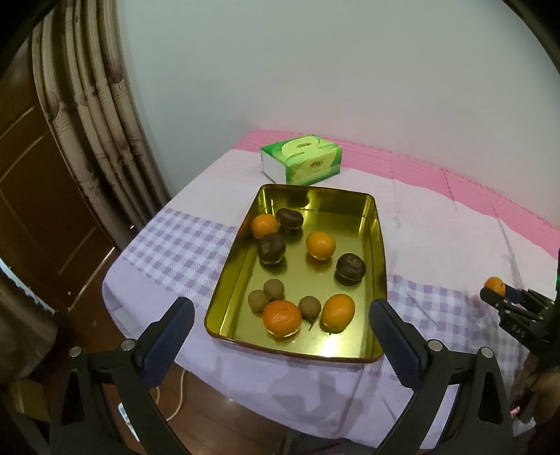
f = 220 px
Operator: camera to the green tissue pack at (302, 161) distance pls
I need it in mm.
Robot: 354
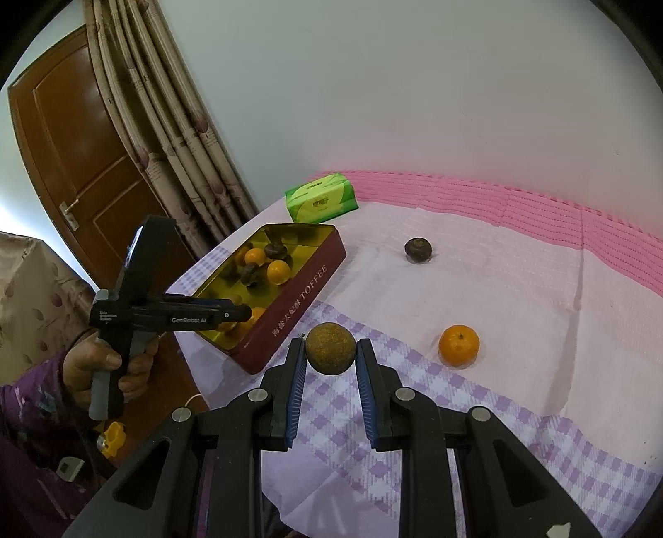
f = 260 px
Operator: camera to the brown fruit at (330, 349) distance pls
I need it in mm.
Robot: 112
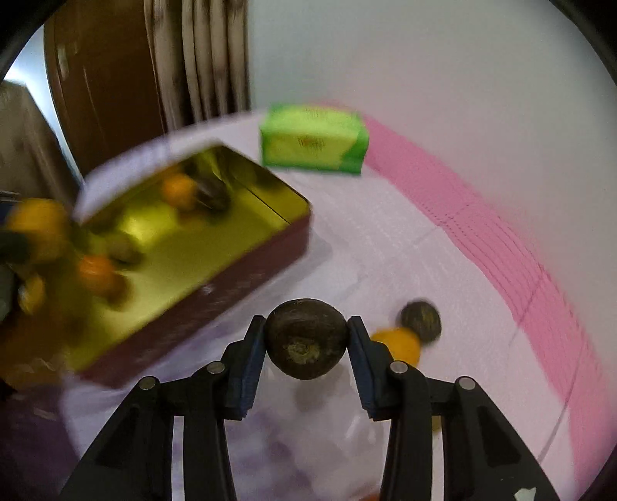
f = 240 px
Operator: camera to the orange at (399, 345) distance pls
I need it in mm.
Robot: 139
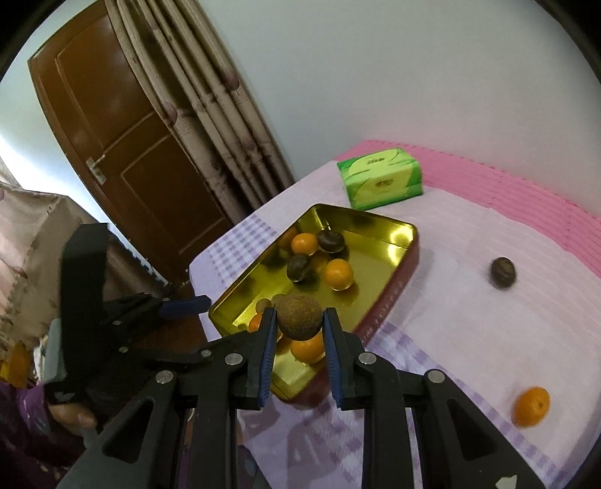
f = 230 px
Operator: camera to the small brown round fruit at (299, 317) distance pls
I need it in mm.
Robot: 112
